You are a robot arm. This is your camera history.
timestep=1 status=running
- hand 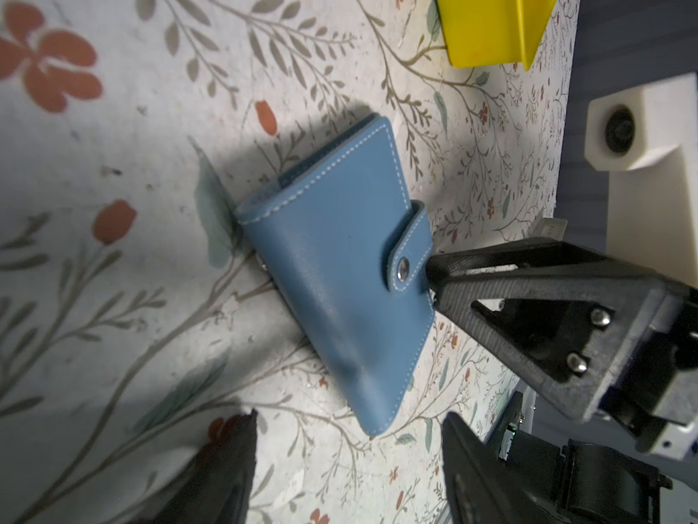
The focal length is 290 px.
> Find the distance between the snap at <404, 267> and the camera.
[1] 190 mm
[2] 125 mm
[2]
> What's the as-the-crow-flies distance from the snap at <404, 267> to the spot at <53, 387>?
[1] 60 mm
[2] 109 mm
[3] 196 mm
[2]
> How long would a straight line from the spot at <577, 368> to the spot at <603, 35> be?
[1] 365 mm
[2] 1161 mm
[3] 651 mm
[3]
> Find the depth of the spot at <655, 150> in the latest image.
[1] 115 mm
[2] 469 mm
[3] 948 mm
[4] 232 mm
[1]
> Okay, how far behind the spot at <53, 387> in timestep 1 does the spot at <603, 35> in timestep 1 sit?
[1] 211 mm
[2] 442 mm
[2]
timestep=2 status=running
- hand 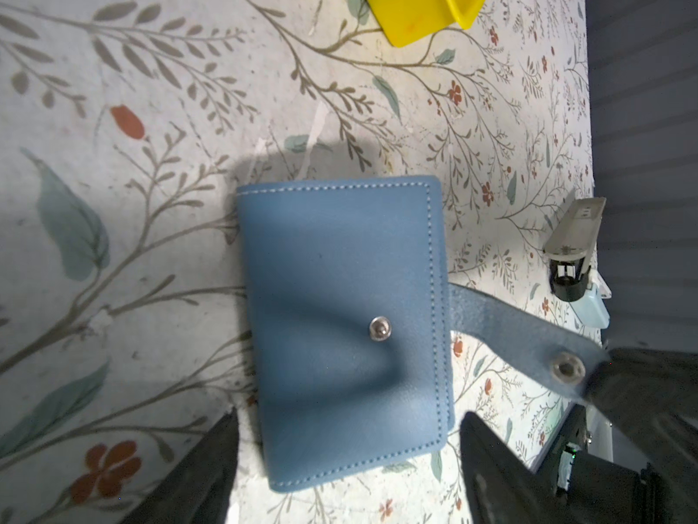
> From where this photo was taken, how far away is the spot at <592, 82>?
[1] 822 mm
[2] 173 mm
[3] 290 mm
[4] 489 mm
[4]
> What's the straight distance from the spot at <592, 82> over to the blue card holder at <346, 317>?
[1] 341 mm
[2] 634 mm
[2]
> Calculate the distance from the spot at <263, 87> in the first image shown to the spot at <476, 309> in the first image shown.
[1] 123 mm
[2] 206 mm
[1]
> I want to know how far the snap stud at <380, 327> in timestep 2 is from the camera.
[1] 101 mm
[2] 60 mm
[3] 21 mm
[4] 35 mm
[1]
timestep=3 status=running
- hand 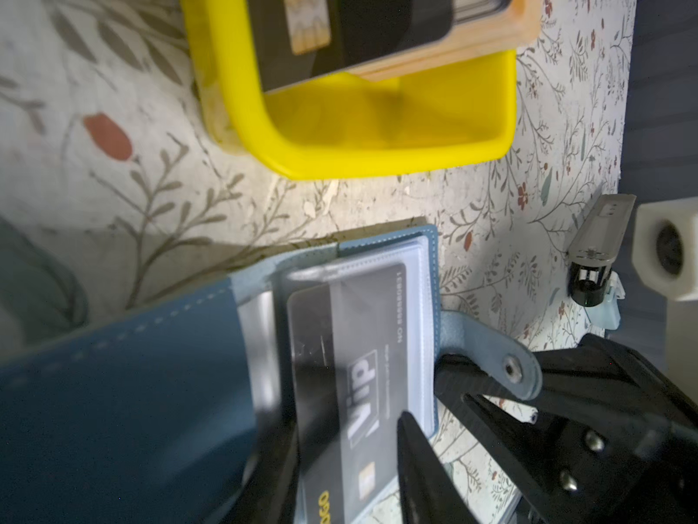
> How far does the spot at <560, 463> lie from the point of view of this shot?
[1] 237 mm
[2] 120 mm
[2]
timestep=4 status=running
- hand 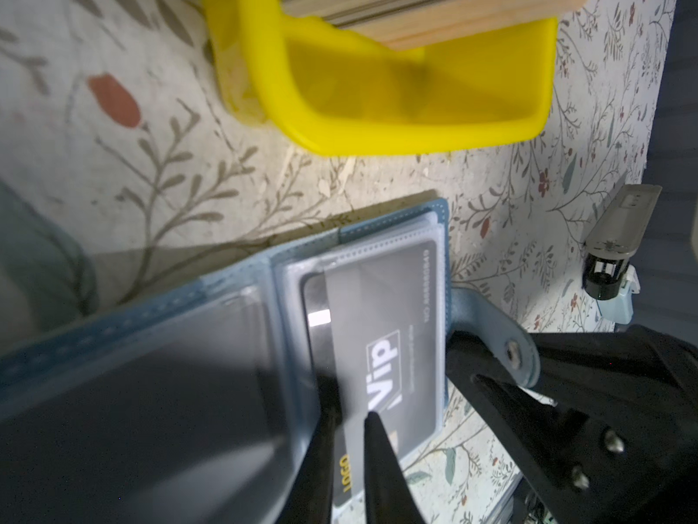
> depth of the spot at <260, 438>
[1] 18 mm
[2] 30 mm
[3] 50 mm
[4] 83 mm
[4]
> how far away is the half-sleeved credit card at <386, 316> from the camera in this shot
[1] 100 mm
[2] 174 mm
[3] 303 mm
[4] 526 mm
[1]
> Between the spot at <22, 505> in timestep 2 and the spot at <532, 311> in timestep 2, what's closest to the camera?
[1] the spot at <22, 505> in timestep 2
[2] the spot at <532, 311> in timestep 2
[1]
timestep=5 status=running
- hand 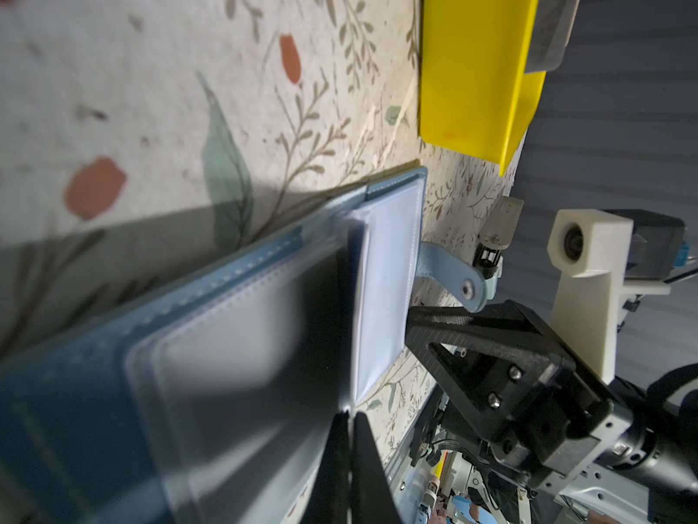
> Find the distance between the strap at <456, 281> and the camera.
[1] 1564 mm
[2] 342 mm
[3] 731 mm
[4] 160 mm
[4]
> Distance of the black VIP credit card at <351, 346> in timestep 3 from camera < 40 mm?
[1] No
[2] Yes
[1]
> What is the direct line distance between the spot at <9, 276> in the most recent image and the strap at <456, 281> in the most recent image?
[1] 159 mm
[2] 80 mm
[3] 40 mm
[1]
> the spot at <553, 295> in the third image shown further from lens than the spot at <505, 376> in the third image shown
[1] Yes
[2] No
[1]
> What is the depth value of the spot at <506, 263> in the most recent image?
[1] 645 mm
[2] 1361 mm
[1]
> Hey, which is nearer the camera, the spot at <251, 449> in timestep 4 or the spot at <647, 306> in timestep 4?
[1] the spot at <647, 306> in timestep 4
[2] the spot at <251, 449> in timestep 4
[2]
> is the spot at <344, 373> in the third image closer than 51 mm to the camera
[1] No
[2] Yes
[1]
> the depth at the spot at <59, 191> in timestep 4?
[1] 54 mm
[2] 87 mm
[1]
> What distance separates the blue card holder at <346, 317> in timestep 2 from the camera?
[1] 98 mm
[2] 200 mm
[1]
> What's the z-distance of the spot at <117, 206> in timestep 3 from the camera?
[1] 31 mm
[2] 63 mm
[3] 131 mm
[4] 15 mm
[2]
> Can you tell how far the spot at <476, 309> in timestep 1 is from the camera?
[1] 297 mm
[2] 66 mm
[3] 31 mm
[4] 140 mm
[4]
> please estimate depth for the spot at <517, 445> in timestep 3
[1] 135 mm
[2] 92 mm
[1]
